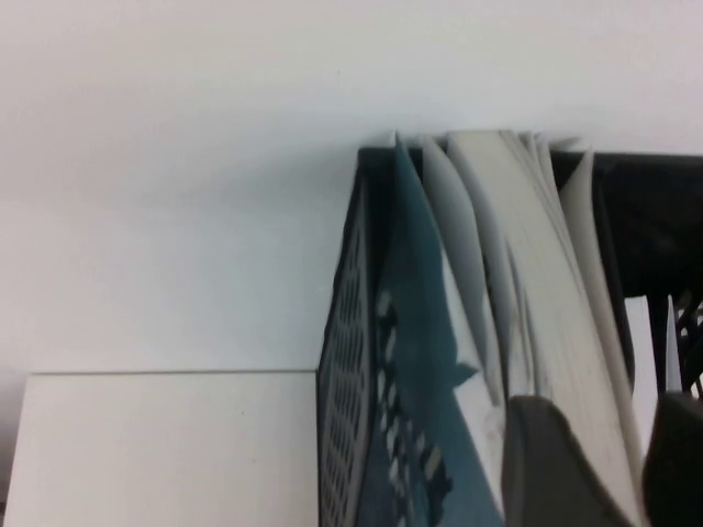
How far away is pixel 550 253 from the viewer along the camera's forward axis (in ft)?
0.77

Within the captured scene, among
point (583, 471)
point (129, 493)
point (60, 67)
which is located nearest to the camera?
point (583, 471)

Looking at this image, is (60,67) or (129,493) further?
(129,493)

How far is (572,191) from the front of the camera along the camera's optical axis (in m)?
0.25

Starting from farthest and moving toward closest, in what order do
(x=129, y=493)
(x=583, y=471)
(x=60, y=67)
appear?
(x=129, y=493) → (x=60, y=67) → (x=583, y=471)

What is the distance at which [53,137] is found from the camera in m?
0.25

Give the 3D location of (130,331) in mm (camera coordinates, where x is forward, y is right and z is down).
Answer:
(419, -137, 37)

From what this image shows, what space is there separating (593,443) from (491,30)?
0.439ft

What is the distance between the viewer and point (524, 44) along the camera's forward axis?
8.49 inches

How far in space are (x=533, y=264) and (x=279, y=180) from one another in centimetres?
11.0

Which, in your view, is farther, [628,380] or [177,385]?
[177,385]

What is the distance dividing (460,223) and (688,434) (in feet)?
0.46

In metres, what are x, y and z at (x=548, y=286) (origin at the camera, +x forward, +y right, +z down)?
(0.228, 0.069, 0.005)

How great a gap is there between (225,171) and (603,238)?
5.89 inches

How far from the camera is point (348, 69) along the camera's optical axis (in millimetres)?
222

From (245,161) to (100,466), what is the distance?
29.3cm

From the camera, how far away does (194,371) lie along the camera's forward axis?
49.7cm

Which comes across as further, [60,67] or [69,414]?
[69,414]

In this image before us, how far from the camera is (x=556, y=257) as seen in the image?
23.3cm

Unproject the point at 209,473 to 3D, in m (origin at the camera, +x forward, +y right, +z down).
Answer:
(0.465, -0.096, 0.141)

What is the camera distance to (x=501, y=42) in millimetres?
214

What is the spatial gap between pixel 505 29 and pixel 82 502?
0.40 metres

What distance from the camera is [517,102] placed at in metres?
0.24
